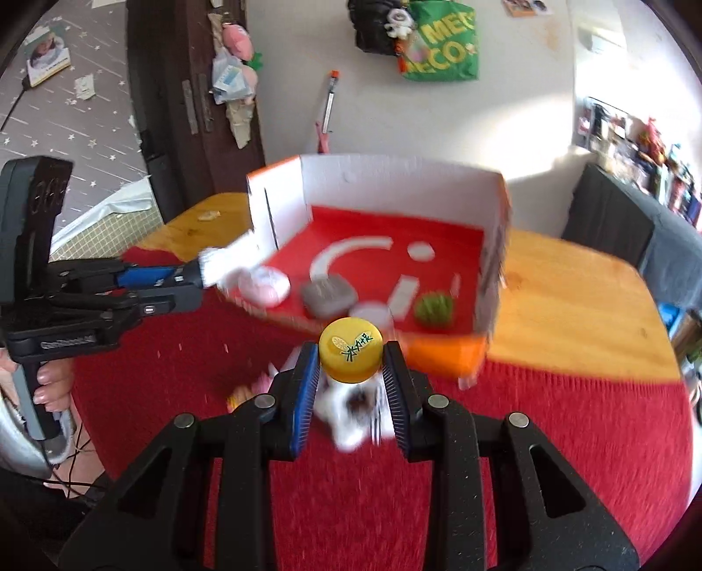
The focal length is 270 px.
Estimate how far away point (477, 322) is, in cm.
22.4
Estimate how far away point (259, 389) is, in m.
0.187
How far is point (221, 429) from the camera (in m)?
0.065
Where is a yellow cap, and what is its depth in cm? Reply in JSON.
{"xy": [349, 344], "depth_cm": 12.1}
